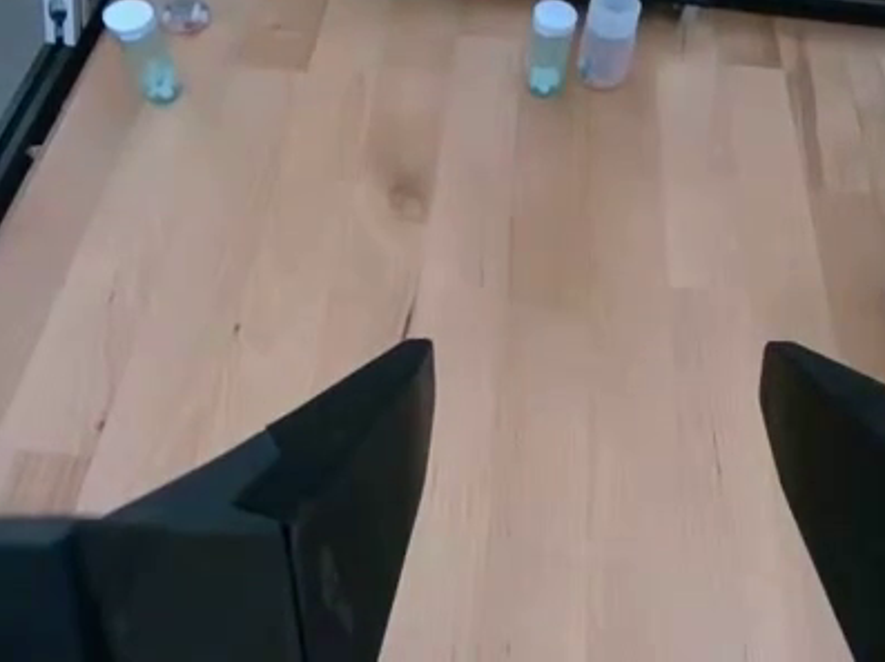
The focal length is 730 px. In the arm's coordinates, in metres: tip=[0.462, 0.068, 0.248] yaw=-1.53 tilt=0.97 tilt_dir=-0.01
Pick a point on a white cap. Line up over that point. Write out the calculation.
White cap: pixel (125, 16)
Spot straight below the gripper: (510, 629)
Error right in the image ≈ -0.232 m
Error up in the image ≈ 0.303 m
Image right, in the arm's axes = (cos(yaw), sin(yaw)) = (cos(-1.53), sin(-1.53)) = (0.041, -0.999)
Image up, in the arm's axes = (-sin(yaw), cos(yaw)) = (0.999, 0.041)
Move = error right × image right + error up × image up = -0.232 × (0.041, -0.999) + 0.303 × (0.999, 0.041) = (0.293, 0.244) m
Target = tip + move = (0.462, 0.068) + (0.293, 0.244) = (0.755, 0.312) m
Distance to move = √(0.293² + 0.244²) = 0.381 m
Lined up already (within 0.02 m)? 0.381 ≥ 0.02, so no
